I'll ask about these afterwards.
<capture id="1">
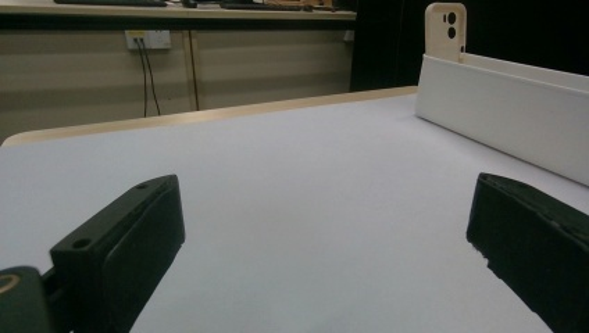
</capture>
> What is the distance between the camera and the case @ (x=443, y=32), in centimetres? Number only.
46.1
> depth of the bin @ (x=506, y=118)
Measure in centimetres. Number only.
37.1
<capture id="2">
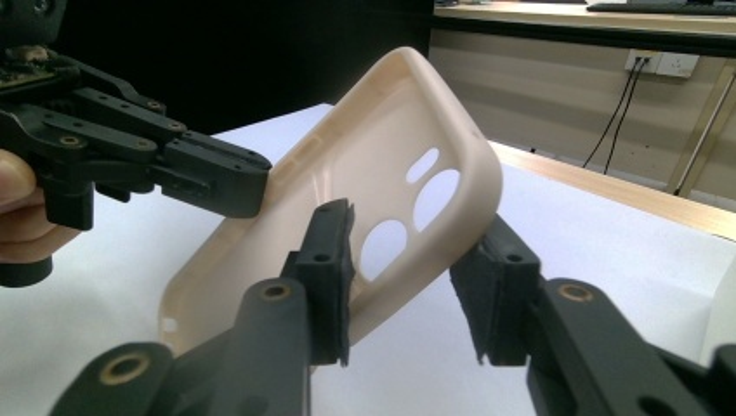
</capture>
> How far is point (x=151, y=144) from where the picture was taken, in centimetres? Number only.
14.2
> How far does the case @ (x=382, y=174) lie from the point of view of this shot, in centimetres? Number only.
13.8
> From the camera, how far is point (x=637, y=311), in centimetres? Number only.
24.8
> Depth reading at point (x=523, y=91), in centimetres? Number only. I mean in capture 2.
145.7
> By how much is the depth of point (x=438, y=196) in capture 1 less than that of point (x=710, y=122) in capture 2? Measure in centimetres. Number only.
82.4
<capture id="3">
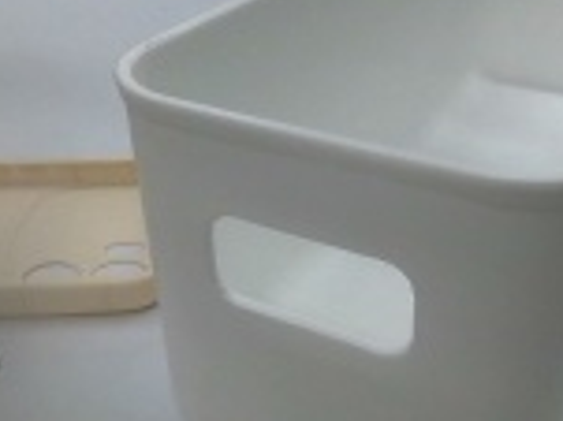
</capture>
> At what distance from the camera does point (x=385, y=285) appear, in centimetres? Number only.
25.9
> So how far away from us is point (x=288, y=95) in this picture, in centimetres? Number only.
22.5
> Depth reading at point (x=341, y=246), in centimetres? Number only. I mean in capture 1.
23.5
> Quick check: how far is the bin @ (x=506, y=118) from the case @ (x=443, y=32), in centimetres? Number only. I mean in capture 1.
17.6
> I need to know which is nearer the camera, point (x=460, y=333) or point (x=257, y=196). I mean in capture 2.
point (x=257, y=196)
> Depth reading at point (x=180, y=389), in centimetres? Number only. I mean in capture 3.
18.9
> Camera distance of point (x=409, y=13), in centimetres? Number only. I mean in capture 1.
134.0
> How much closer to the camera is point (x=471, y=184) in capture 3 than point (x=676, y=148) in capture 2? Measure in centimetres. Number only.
108.5
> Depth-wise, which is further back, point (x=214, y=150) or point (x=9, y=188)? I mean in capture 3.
point (x=9, y=188)
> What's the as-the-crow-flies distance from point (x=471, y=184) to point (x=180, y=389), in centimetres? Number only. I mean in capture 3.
9.5
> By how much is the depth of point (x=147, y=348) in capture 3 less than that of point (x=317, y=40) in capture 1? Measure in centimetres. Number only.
145.0
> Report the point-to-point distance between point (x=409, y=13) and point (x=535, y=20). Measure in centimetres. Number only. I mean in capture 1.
54.5
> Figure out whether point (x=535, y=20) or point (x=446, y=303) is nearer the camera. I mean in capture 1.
point (x=446, y=303)
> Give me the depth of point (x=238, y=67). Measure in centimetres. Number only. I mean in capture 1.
153.0
